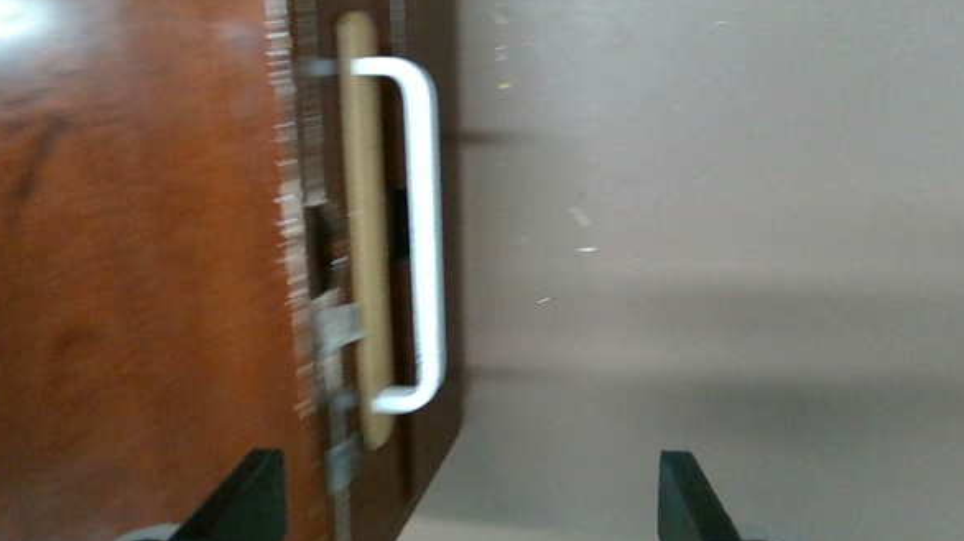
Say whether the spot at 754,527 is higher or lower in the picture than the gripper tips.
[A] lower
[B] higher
[A] lower
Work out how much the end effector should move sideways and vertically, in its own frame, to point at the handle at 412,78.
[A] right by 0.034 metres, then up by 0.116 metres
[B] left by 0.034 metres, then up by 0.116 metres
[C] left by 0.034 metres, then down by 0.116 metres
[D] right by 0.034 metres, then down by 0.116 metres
[B] left by 0.034 metres, then up by 0.116 metres
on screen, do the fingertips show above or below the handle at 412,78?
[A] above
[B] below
[B] below
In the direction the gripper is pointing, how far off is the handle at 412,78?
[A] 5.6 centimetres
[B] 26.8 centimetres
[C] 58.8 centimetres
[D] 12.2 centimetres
[D] 12.2 centimetres
